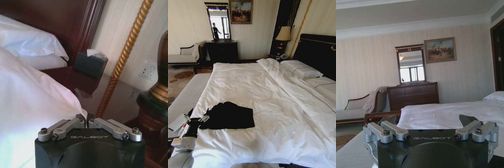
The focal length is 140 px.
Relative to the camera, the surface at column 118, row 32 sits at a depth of 0.820m.
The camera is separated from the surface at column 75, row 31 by 0.831m.
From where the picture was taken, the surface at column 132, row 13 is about 0.769m away.
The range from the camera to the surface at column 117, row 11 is 0.797m.
